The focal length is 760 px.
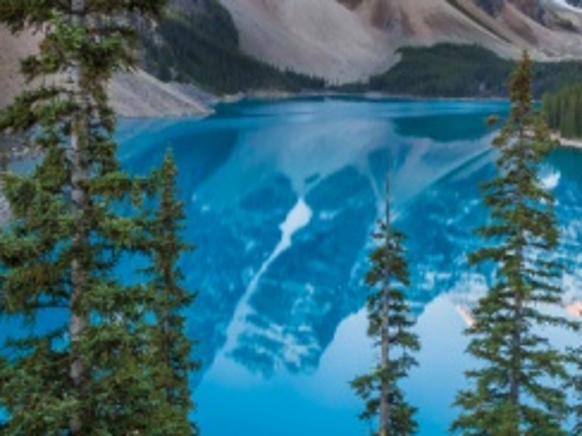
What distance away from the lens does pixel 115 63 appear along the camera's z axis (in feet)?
34.7

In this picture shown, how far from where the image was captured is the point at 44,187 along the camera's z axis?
35.3ft

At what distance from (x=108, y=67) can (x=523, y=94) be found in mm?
10098

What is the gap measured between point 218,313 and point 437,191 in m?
40.5

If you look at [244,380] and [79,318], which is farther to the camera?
[244,380]

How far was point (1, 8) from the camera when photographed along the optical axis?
1058 centimetres

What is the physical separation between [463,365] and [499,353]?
14603mm

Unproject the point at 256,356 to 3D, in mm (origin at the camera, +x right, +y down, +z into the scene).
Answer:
(-1148, 6172, 36832)

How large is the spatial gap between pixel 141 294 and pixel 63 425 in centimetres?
179

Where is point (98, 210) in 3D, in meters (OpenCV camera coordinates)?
(-2.36, -0.15, 10.87)

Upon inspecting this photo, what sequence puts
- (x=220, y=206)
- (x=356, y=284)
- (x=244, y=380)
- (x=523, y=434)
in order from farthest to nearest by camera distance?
(x=220, y=206) > (x=356, y=284) > (x=244, y=380) > (x=523, y=434)

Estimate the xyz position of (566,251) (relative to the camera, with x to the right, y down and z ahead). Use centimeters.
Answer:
(1967, 248, 5187)

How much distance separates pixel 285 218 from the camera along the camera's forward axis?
67126 millimetres

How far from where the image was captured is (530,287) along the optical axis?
1700cm

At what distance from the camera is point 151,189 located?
427 inches

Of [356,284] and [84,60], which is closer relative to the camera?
[84,60]

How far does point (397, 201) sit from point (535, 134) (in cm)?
5590

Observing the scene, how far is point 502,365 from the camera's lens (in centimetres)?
1764

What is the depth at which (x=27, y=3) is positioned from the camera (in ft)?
34.2

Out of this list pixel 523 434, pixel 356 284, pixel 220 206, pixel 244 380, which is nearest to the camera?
pixel 523 434

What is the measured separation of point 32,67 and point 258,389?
24.7 m

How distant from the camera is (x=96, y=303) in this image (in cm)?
1067

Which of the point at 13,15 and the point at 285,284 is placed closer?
the point at 13,15
